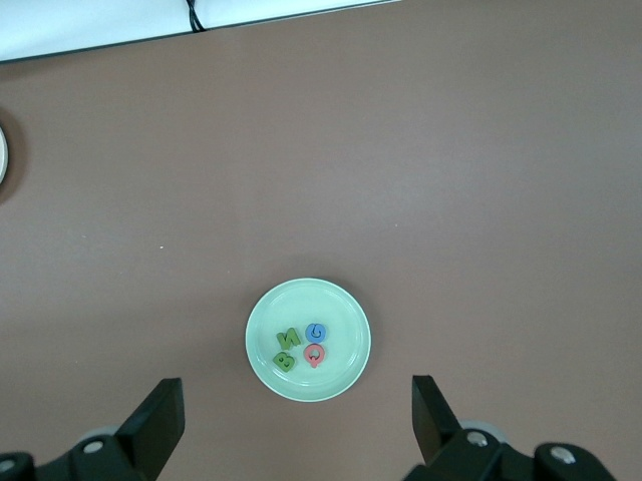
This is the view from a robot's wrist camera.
Tell me the distance from the viewpoint to the spot at (229, 359). Tell me briefly.

I'd estimate 642 millimetres.

For the log: distance between the spot at (126, 74) and the spot at (359, 285)? Tell me briefly.

About 517 millimetres apart.

Say the depth of the spot at (591, 260). Tell me briefly.

Close to 614 millimetres.

Along the viewing direction, how far away is the spot at (126, 74)? Tell me briefly.

Its depth is about 636 millimetres.

